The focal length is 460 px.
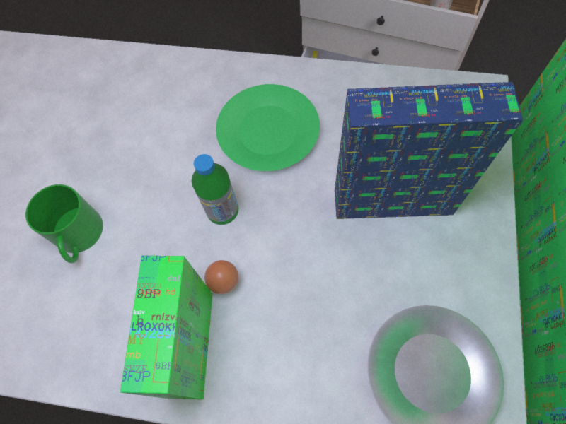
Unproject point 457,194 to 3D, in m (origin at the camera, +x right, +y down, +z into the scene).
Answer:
(0.284, -0.028, 0.743)

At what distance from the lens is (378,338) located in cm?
72.5

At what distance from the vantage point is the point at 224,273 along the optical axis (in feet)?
2.420

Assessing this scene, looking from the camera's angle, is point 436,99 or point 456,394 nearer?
point 436,99

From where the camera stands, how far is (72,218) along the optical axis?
0.848 meters

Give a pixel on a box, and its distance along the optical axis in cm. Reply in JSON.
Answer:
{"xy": [168, 331], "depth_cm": 55.7}

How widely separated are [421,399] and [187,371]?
355 mm

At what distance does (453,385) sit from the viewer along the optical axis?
2.300ft

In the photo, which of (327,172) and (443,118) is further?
(327,172)

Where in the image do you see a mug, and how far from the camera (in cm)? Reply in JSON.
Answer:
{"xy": [60, 213], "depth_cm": 84.2}

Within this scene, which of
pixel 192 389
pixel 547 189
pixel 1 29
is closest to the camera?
pixel 192 389

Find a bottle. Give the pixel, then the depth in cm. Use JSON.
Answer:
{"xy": [214, 190], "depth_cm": 71.9}

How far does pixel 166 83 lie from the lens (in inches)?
38.36

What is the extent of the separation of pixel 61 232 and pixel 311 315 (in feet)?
1.419

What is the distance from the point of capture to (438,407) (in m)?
0.690

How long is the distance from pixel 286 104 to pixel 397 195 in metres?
0.323

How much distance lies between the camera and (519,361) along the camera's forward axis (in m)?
0.715

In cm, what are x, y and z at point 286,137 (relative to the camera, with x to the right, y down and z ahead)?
(0.8, -14.7, 89.9)

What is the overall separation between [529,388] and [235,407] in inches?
20.96

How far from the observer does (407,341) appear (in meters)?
0.731
